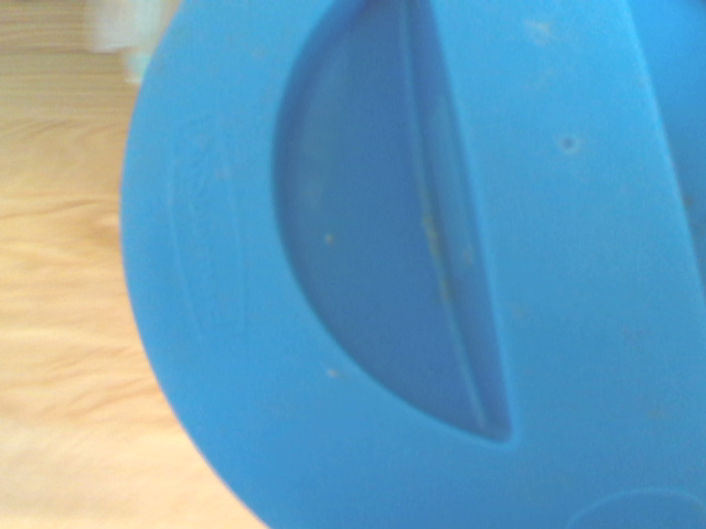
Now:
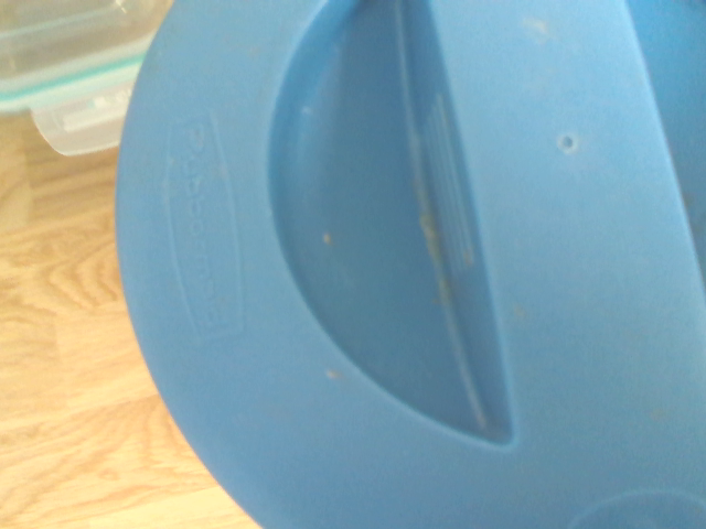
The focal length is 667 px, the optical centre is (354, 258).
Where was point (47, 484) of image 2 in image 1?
[104, 399]
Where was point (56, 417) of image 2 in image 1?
[127, 347]
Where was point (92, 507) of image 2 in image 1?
[133, 428]
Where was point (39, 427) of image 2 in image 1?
[111, 351]
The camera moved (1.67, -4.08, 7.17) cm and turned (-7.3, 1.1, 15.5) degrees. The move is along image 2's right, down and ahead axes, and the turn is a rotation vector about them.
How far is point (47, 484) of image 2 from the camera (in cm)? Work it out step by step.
Same point in image 1: (104, 399)
Lens distortion: small
Corrected for the turn = (104, 399) rotated by (7.3, -1.1, -15.5) degrees = (131, 376)
Shift in y = 376 − 484 = -108 px
Pixels from centre = 376 − 258 = 118 px
Depth = (focal length × move down − pixels from centre × move ahead) ÷ shift = (667 × (-4.08) − 118 × 7.17) ÷ (-108) = (-2721.36 − 846.06) ÷ (-108) = -3567.42 ÷ (-108) = 33.0 cm
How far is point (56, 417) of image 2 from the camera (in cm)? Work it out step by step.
Same point in image 1: (127, 347)
Lens distortion: small
Corrected for the turn = (127, 347) rotated by (7.3, -1.1, -15.5) degrees = (137, 321)
Shift in y = 321 − 417 = -96 px
Pixels from centre = 321 − 258 = 63 px
Depth = (focal length × move down − pixels from centre × move ahead) ÷ shift = (667 × (-4.08) − 63 × 7.17) ÷ (-96) = (-2721.36 − 451.71) ÷ (-96) = -3173.07 ÷ (-96) = 33.1 cm
